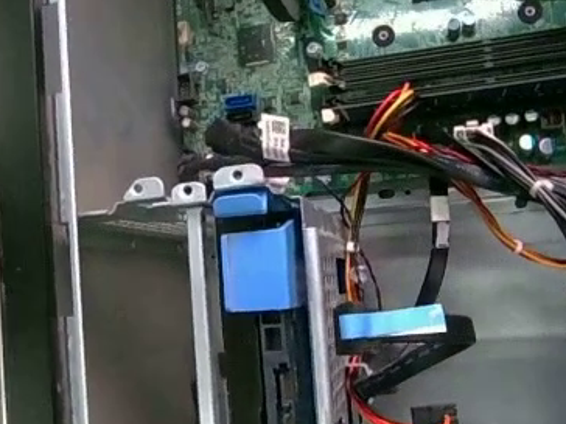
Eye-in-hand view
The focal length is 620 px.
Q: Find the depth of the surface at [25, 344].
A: about 0.199 metres
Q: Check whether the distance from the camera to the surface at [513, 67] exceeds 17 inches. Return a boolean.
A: false
